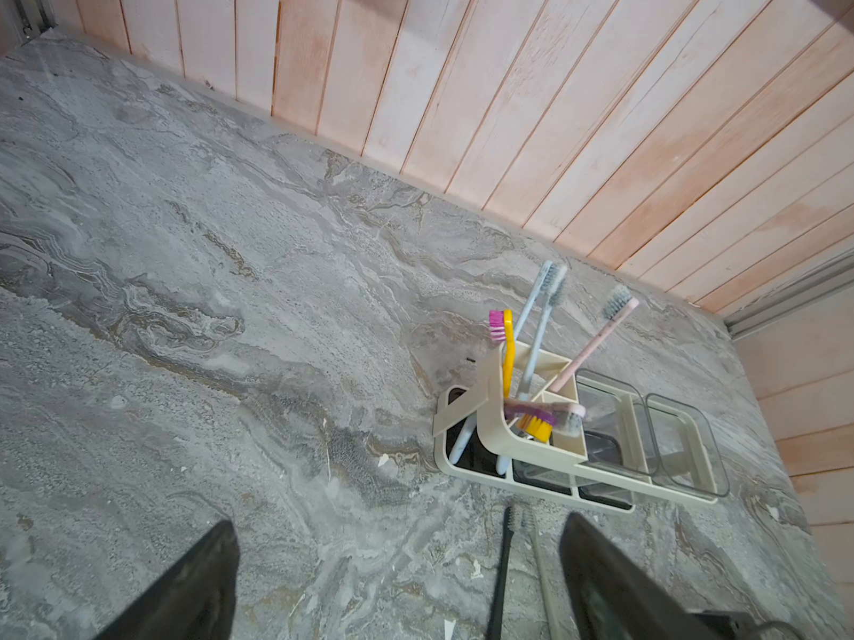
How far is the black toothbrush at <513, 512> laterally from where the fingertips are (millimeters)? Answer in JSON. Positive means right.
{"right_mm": 109}

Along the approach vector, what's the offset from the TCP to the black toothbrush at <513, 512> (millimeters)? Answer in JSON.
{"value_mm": 168}

